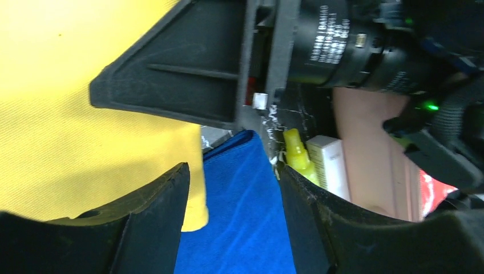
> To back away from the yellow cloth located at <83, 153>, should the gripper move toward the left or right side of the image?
right
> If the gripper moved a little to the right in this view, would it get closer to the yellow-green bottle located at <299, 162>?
yes
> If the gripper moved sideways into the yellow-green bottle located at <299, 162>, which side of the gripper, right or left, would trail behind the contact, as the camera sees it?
left
